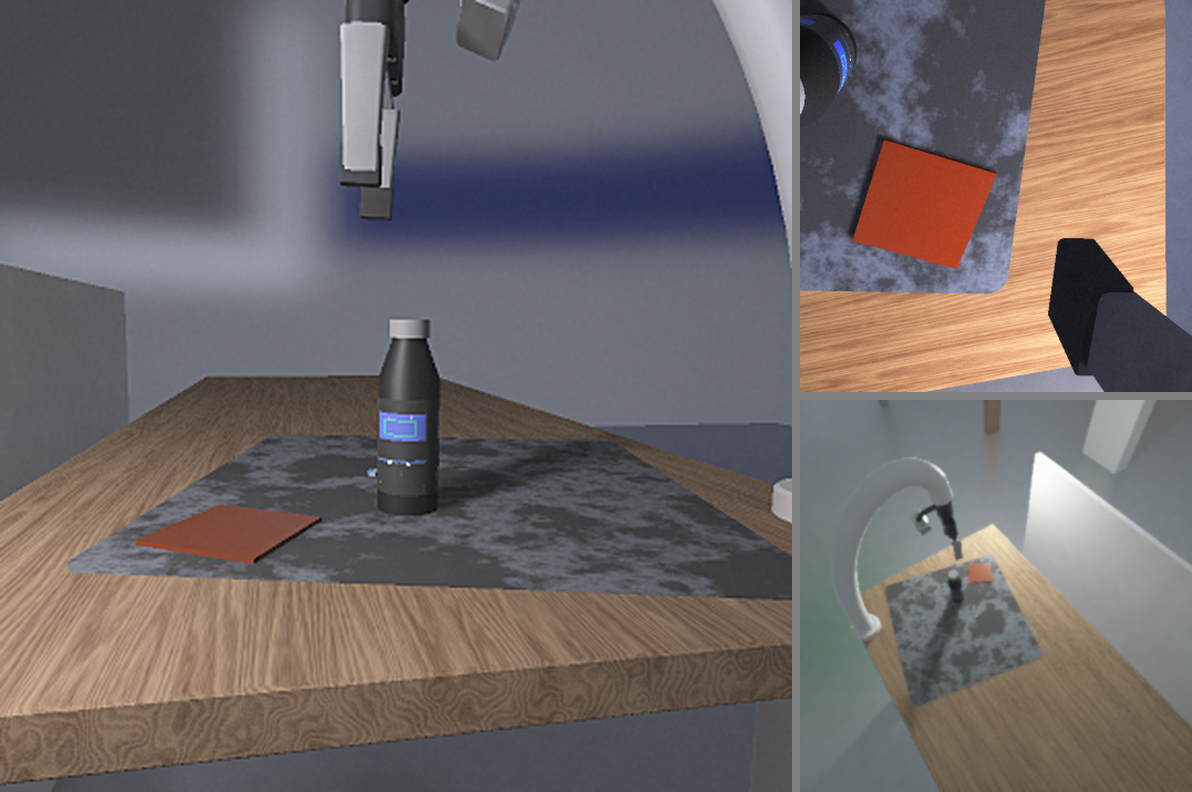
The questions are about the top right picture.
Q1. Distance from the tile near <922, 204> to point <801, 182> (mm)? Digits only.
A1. 89

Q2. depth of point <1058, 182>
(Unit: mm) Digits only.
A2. 357

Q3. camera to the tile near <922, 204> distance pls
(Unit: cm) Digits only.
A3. 34.1

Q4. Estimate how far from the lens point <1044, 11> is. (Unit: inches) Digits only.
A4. 11.9

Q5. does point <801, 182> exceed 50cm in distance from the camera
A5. No.

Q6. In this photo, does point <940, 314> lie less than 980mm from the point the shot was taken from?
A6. Yes.

